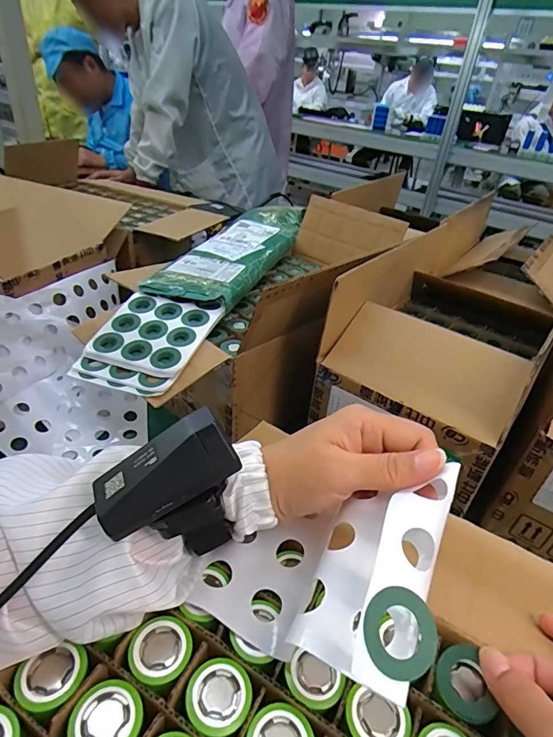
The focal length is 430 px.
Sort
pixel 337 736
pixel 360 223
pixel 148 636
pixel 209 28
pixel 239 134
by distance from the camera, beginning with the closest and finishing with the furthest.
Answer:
pixel 337 736 → pixel 148 636 → pixel 360 223 → pixel 209 28 → pixel 239 134

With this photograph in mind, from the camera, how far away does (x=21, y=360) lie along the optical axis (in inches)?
21.63

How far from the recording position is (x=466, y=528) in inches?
12.00

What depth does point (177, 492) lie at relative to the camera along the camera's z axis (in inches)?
8.16

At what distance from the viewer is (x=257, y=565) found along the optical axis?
271 mm

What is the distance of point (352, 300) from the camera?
46.2 cm

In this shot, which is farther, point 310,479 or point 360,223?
point 360,223

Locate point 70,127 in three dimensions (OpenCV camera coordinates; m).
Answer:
(-0.983, -1.149, 2.061)

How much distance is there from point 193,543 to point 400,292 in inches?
17.82

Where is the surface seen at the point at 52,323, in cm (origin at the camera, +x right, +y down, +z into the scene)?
(-30.3, -6.1, 58.4)

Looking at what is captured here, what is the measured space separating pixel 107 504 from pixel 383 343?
320 mm

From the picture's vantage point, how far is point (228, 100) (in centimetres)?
137.6

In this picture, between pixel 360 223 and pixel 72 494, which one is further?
pixel 360 223

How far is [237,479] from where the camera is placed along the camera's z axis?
23.9cm

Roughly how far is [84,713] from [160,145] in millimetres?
1376

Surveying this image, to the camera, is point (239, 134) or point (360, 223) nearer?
point (360, 223)

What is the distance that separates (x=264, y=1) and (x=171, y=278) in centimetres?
142.5

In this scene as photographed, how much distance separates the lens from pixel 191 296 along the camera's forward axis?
0.511 m

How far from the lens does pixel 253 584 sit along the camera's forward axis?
261 millimetres

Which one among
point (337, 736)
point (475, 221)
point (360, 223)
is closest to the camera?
point (337, 736)

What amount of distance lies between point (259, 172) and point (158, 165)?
0.380 m

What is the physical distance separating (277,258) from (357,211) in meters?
0.145

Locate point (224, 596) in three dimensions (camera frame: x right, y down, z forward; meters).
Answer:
(-0.030, 0.133, 0.251)
